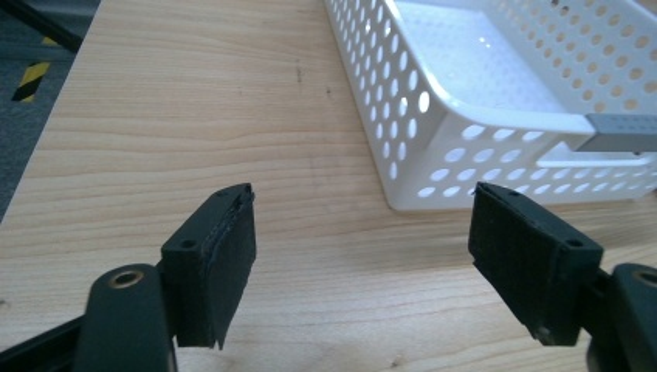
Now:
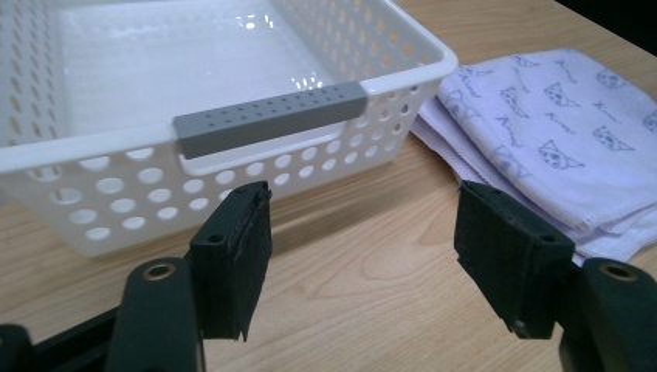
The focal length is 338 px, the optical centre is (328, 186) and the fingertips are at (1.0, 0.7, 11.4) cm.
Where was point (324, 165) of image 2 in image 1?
[597, 186]
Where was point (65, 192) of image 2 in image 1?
[455, 152]
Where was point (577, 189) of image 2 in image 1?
out of view
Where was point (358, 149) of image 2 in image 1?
[631, 180]
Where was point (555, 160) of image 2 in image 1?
out of view
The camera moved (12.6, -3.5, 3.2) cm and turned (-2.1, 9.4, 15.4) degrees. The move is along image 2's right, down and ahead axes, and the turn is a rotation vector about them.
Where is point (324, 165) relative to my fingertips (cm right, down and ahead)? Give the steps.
Match in image 1: (597, 186)
Lens distortion: small
With the camera's turn undone = (597, 186) rotated by (2.1, -9.4, -15.4) degrees = (508, 117)
Disparity in x = 508 - 324 = 184 px
Pixels from centre = 508 - 328 = 180 px
Depth = (focal length * move right - pixels from centre * move ahead) / disparity = (338 * 12.6 - 180 * 3.2) / 184 = (4258.8 - 576) / 184 = 3682.8 / 184 = 20.0 cm
Right of the camera = (x - centre x) * depth / focal length = (324 - 328) * 20.0 / 338 = -0.2 cm
Down from the camera = (y - centre y) * depth / focal length = (165 - 186) * 20.0 / 338 = -1.2 cm
Offset = (right, down, depth) - fingertips = (-0.2, -1.2, 20.0) - (1.0, 0.7, 11.4) = (-1.2, -1.9, 8.6) cm
Between the fingers? no
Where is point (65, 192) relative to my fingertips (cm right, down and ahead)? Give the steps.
Match in image 1: (455, 152)
Lens distortion: small
With the camera's turn undone = (455, 152) rotated by (2.1, -9.4, -15.4) degrees = (382, 117)
Disparity in x = 382 - 65 = 317 px
Pixels from centre = 382 - 328 = 54 px
Depth = (focal length * move right - pixels from centre * move ahead) / disparity = (338 * 12.6 - 54 * 3.2) / 317 = (4258.8 - 172.8) / 317 = 4086 / 317 = 12.9 cm
Right of the camera ≈ -10.2 cm
Down from the camera ≈ 0.3 cm
Offset = (right, down, depth) - fingertips = (-10.2, 0.3, 12.9) - (1.0, 0.7, 11.4) = (-11.2, -0.4, 1.5) cm
Between the fingers? no
